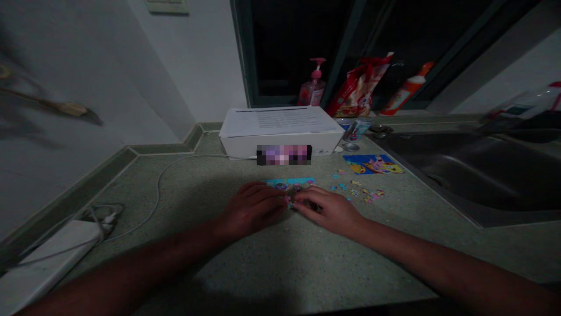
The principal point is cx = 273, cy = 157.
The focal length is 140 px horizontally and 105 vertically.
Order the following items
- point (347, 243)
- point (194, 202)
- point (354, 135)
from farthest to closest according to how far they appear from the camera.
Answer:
point (354, 135), point (194, 202), point (347, 243)

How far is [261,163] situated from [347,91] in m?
0.485

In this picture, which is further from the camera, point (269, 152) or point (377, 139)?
point (377, 139)

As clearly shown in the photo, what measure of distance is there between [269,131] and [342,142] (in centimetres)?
31.5

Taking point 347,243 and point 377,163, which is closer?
point 347,243

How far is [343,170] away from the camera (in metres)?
0.408

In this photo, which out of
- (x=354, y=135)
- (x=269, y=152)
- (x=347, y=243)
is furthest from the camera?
(x=354, y=135)

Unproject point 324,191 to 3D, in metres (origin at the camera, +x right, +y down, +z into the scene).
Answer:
(0.095, 0.084, 0.252)

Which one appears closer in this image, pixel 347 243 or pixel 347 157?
pixel 347 243

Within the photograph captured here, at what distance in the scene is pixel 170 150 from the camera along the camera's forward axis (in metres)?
0.463

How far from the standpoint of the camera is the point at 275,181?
0.378 m

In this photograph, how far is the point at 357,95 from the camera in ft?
1.711

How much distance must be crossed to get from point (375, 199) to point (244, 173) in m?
0.353

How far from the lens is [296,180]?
38.1 cm

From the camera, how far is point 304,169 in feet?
1.363

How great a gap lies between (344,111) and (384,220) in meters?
0.509

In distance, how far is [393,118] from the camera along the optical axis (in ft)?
2.198

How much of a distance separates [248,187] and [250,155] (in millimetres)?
176

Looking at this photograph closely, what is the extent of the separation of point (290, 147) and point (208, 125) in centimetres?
39.5

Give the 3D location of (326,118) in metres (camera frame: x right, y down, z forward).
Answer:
(0.169, -0.165, 0.431)

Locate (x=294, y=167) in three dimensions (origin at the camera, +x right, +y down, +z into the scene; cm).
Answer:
(6.5, 4.0, 42.2)

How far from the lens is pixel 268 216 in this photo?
0.782 ft

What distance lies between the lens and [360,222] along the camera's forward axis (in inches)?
8.94
